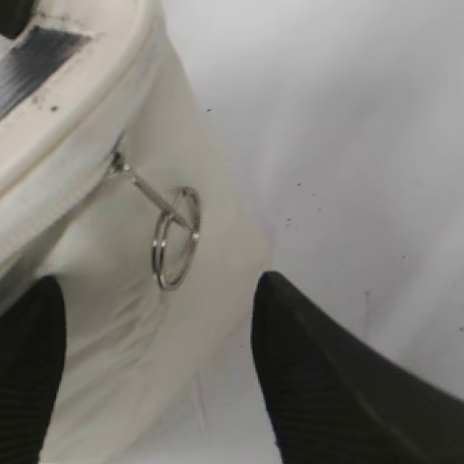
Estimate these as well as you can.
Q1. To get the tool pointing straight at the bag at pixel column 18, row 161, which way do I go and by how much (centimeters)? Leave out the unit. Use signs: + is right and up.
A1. -3.1, 4.1

